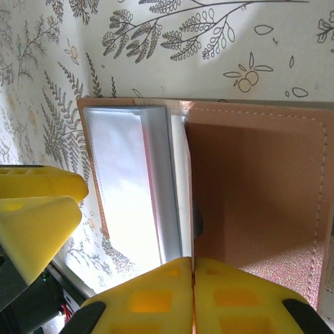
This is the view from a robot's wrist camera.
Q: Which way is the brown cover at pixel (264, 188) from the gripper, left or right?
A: Going by the photo, right.
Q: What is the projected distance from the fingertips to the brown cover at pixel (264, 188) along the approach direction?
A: Roughly 0.6 inches ahead of the tips.
